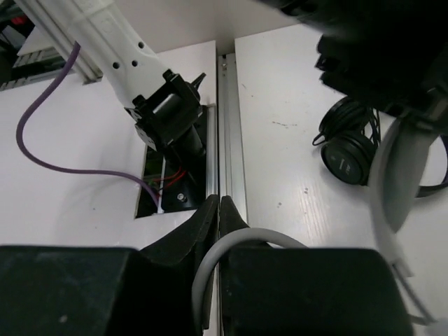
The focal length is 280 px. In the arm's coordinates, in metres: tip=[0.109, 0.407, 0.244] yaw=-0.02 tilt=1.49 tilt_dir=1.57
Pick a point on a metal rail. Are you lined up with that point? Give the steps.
Metal rail: at (231, 126)
Where the gripper would land if it went straight down: (267, 287)
Error right in the picture ≈ -0.043 m
Error up in the picture ≈ 0.259 m
Picture right, in the arm's axes = (cos(yaw), sin(yaw)) = (cos(-0.02), sin(-0.02)) = (1.000, -0.020)
Picture up, in the arm's axes = (-sin(yaw), cos(yaw)) = (0.020, 1.000)
Move = error right · picture right + error up · picture up = -0.043 · (1.000, -0.020) + 0.259 · (0.020, 1.000) = (-0.038, 0.260) m
Target = tip + move = (0.109, 0.407) + (-0.038, 0.260) = (0.071, 0.667) m
Length of the move = √((-0.038)² + 0.260²) = 0.263 m
Lined up (within 0.02 m)? 0.263 ≥ 0.02, so no
